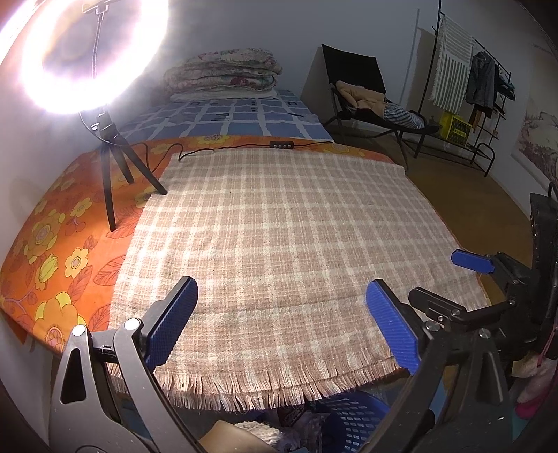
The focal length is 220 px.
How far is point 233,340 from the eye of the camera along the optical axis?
0.704 ft

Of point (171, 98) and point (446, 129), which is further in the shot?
point (446, 129)

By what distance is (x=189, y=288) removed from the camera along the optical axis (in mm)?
97

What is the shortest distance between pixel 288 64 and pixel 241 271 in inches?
71.58

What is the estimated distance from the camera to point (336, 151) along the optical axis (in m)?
0.637

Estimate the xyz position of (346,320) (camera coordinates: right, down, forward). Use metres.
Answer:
(0.085, 0.128, 0.246)

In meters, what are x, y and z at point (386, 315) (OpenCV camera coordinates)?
(0.050, 0.044, 0.085)

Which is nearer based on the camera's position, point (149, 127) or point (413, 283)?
point (413, 283)

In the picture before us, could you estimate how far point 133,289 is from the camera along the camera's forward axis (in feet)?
0.767

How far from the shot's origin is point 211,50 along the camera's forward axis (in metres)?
1.233

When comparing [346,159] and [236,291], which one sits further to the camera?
[346,159]

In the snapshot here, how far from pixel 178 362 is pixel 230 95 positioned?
4.459 ft

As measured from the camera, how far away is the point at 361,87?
1.265m

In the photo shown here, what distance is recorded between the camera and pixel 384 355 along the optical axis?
21.0cm

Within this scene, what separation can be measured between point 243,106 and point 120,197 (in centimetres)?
86.5

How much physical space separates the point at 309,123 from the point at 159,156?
2.072ft

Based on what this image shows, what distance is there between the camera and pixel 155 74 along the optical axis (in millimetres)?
960
